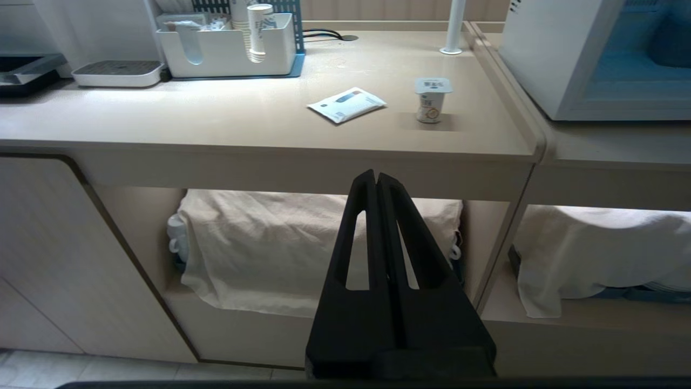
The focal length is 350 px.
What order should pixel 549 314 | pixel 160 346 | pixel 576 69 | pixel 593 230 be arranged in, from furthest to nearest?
pixel 160 346
pixel 549 314
pixel 593 230
pixel 576 69

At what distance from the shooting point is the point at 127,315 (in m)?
0.992

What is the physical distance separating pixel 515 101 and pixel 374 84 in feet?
0.955

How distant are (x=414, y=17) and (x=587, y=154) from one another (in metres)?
0.733

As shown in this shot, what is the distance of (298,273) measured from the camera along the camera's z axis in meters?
0.923

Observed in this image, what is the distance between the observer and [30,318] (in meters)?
1.069

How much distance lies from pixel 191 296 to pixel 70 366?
2.254 feet

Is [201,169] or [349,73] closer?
[201,169]

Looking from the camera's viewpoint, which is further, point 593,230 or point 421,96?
point 593,230

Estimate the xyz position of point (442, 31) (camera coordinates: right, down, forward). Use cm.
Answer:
(29.6, -50.6, 106.0)

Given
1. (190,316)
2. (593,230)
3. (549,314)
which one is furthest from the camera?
(190,316)

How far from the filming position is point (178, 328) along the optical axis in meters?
1.032

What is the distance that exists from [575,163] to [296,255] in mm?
641

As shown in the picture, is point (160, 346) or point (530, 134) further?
point (160, 346)

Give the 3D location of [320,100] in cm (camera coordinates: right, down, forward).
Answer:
(-5.0, -19.9, 71.3)

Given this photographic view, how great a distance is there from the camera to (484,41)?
2.978 ft

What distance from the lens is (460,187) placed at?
60.6 cm

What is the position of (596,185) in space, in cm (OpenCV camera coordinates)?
(41.6, -2.0, 57.3)

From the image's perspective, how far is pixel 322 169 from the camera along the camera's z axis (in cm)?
60.4

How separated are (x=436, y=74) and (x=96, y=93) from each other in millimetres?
764

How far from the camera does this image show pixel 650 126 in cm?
60.7

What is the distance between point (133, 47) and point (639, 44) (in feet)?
3.653

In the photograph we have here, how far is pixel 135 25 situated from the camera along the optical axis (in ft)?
2.582
